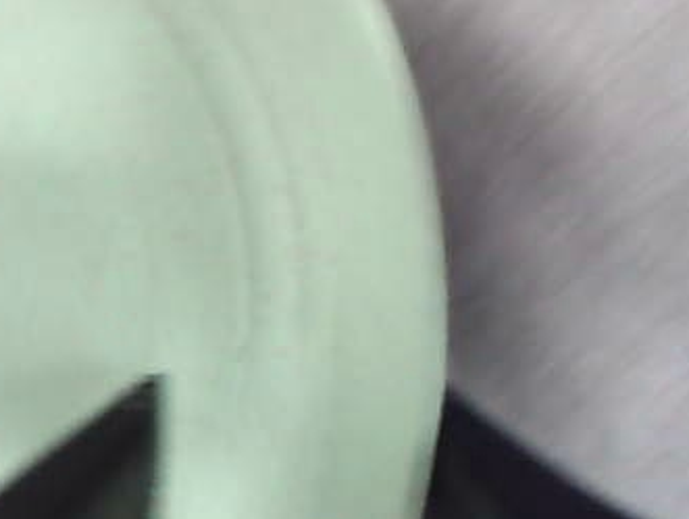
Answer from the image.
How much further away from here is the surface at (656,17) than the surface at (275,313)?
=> 3.1 centimetres
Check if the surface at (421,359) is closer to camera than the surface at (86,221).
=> yes
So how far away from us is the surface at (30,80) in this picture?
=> 15.7 centimetres
